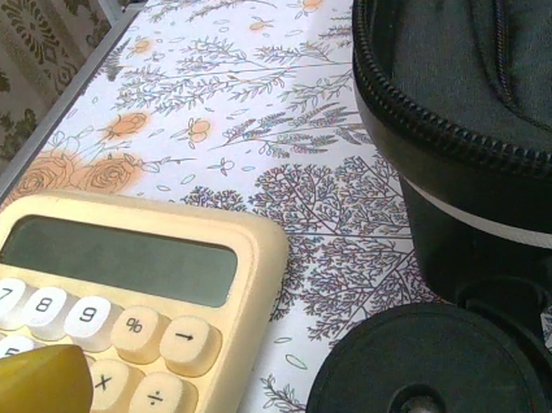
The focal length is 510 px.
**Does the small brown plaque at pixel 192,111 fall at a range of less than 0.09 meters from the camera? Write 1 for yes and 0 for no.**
I can't find the small brown plaque in this picture.

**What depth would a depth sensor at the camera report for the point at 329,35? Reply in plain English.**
The camera is 0.305 meters from the point at 329,35.

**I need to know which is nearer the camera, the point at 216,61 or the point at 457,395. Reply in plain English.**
It's the point at 457,395.

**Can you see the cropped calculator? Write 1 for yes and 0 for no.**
1

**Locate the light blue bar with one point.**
I can't see the light blue bar here.

